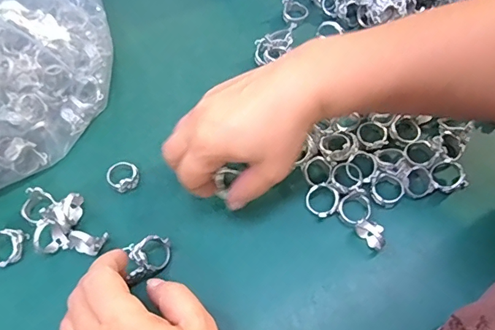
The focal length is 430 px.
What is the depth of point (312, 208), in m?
0.333
